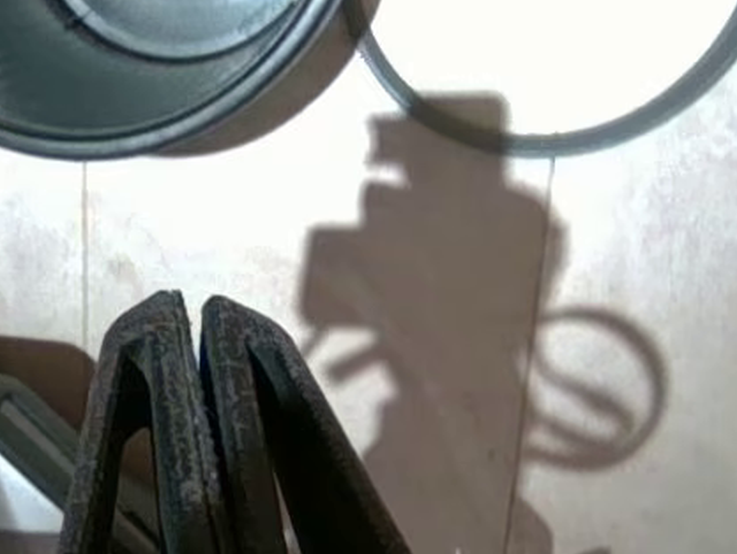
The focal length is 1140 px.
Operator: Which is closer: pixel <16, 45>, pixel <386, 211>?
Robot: Pixel <16, 45>.
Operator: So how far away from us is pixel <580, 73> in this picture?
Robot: ~754 millimetres.
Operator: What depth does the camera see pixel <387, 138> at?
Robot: ~764 millimetres.
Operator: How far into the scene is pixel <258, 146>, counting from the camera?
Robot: ~764 millimetres.
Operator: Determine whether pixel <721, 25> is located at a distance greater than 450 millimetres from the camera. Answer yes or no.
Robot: Yes.
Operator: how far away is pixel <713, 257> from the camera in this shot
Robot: ~779 millimetres.
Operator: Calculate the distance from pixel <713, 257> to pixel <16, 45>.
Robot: ~450 millimetres.
